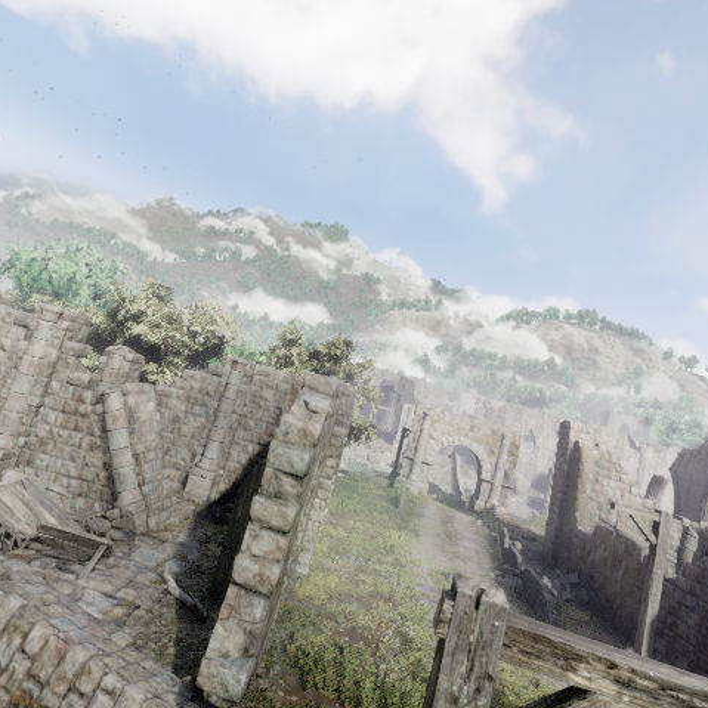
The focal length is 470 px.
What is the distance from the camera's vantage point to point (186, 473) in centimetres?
2070

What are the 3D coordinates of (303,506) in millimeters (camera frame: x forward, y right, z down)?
(10789, -1127, 3350)

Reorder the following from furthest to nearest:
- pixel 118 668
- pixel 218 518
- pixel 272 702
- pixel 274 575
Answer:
pixel 218 518
pixel 272 702
pixel 274 575
pixel 118 668

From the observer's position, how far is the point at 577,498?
2345 cm

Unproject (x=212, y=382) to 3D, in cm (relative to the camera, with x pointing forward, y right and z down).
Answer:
(2108, -631, 120)

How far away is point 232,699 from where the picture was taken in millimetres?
7588

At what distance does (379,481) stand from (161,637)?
2611 cm

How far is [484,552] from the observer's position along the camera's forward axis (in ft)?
75.0

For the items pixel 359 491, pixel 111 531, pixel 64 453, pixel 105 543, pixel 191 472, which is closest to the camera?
pixel 105 543

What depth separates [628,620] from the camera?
56.7ft

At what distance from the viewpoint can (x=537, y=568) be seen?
75.8ft

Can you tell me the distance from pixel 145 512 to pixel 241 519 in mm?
4985

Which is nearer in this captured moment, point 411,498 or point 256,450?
point 256,450

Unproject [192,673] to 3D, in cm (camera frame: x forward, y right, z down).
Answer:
(924, -300, 588)

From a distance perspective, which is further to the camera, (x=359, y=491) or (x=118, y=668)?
(x=359, y=491)

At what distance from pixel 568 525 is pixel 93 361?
2512 cm

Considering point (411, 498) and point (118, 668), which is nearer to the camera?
point (118, 668)

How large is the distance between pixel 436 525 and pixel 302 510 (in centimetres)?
1666

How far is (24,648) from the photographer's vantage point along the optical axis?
692 centimetres

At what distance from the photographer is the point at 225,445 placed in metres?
20.6

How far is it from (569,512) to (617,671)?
23.8 meters

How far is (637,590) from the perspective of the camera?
17.1 metres

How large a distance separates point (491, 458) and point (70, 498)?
1042 inches
